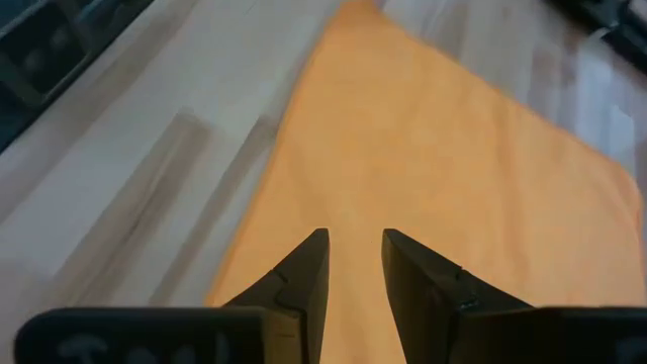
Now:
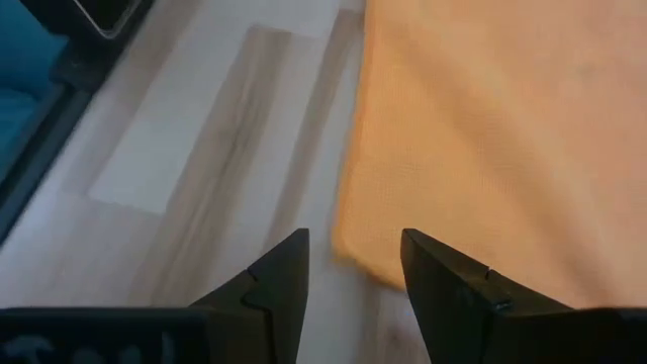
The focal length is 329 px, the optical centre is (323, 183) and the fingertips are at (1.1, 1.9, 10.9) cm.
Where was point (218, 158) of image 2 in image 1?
[120, 232]
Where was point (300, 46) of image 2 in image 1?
[217, 143]
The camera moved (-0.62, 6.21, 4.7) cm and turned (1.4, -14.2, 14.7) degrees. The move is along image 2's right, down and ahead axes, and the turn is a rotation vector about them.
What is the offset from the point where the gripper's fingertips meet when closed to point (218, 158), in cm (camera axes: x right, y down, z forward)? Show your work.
In image 1: (120, 232)
Lens distortion: small
Corrected for the turn = (120, 232) rotated by (-1.4, 14.2, -14.7) degrees = (235, 270)
Shift in y = 270 - 158 = 112 px
Pixels from centre = 270 - 183 = 87 px
Depth = (focal length · move down - pixels from centre · move ahead) / shift = (329 · 6.21 - 87 · 4.7) / 112 = (2043.09 - 408.9) / 112 = 1634.19 / 112 = 14.6 cm
Right of the camera = (x - centre x) · depth / focal length = (218 - 323) · 14.6 / 329 = -4.7 cm
Down from the camera = (y - centre y) · depth / focal length = (158 - 183) · 14.6 / 329 = -1.1 cm
Offset = (right, down, depth) - fingertips = (-4.7, -1.1, 14.6) - (1.1, 1.9, 10.9) = (-5.8, -3.0, 3.7) cm
Is that point where the fingertips would close? no
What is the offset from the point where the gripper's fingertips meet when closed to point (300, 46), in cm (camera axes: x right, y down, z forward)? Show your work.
In image 1: (217, 143)
Lens distortion: small
Corrected for the turn = (217, 143) rotated by (-1.4, 14.2, -14.7) degrees = (296, 169)
Shift in y = 169 - 46 = 123 px
Pixels from centre = 169 - 183 = -14 px
Depth = (focal length · move down - pixels from centre · move ahead) / shift = (329 · 6.21 - (-14) · 4.7) / 123 = (2043.09 - (-65.8)) / 123 = 2108.89 / 123 = 17.1 cm
Right of the camera = (x - centre x) · depth / focal length = (300 - 323) · 17.1 / 329 = -1.2 cm
Down from the camera = (y - centre y) · depth / focal length = (46 - 183) · 17.1 / 329 = -7.1 cm
Offset = (right, down, depth) - fingertips = (-1.2, -7.1, 17.1) - (1.1, 1.9, 10.9) = (-2.3, -9.0, 6.2) cm
Is that point where the fingertips would close? no
